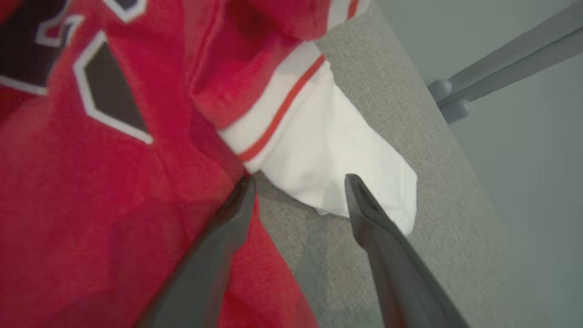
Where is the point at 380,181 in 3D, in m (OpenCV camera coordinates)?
(0.051, 0.011, 0.126)

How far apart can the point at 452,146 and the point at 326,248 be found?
141mm

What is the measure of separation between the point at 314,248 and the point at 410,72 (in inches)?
6.06

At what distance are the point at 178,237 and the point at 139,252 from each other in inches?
0.53

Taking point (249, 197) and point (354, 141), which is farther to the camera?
point (354, 141)

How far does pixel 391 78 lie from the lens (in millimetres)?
159

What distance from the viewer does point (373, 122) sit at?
0.459ft

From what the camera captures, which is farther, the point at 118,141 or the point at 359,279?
the point at 359,279

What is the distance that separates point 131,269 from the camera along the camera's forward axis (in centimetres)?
7.7

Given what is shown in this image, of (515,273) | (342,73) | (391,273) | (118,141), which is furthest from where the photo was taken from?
(515,273)

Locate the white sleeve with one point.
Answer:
(337, 151)

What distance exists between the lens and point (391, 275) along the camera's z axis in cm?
6.3

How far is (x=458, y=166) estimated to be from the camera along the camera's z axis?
0.566 feet

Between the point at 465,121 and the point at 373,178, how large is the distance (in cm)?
47.0

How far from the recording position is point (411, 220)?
13.3 centimetres

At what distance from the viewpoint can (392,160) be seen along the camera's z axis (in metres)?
0.134

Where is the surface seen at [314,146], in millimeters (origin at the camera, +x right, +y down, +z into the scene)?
(11, -7, 105)

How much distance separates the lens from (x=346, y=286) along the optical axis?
10.7 cm
